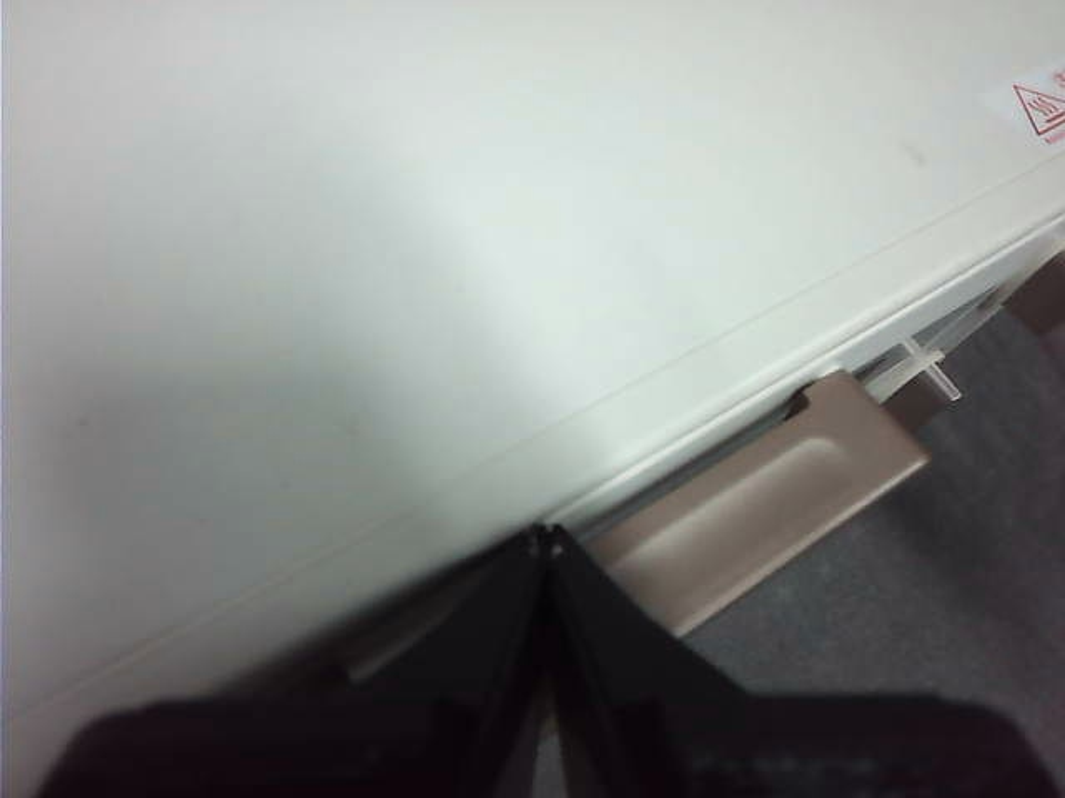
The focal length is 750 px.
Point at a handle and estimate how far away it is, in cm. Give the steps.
Location: (757, 507)
Opposite edges: (726, 459), (794, 555)
Size in the image = √((794 - 726)² + (555 - 459)²) = 118 px
True size ≈ 2.3 cm
Distance = focal length × true size / size in the image = 750 × 2.3 / 118 = 14.6 cm
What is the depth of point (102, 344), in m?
0.14
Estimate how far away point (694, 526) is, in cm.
14.5
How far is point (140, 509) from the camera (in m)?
0.12
